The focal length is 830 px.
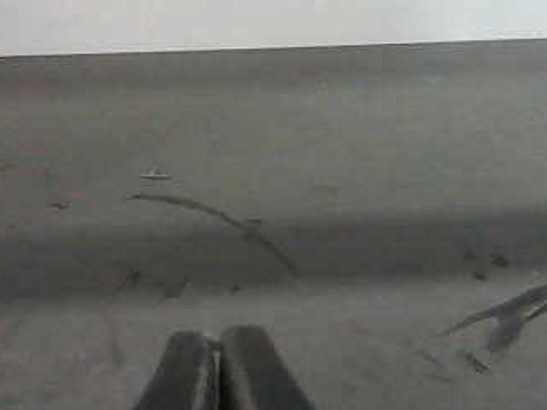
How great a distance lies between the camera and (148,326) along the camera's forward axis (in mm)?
436

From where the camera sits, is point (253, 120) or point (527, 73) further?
point (527, 73)

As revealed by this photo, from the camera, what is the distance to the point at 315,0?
0.965 m

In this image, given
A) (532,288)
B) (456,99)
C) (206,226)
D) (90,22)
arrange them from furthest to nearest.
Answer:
(90,22)
(456,99)
(206,226)
(532,288)

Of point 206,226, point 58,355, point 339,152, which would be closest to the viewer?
point 58,355

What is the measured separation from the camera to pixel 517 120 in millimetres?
755

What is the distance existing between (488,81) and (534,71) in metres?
0.068

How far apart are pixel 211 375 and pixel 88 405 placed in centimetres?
29.6

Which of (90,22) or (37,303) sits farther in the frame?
(90,22)

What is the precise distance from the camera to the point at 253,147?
2.231 ft

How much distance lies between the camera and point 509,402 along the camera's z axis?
39.0cm

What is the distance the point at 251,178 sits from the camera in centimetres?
62.0

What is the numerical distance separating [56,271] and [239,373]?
405mm

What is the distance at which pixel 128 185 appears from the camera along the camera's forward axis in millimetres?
601

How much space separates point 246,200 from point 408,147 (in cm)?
17.1

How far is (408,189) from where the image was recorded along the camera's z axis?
0.610 metres

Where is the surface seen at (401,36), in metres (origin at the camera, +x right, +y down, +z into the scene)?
(0.153, -0.203, 1.004)

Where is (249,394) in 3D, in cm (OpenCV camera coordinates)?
(-0.3, 2.2, 9.6)

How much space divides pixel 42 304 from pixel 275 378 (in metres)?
0.376

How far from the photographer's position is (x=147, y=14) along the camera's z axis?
936mm

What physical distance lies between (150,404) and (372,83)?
2.573 feet

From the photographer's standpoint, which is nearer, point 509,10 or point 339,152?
point 339,152

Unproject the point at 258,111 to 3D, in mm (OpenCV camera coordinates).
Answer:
(-13, -86, 763)
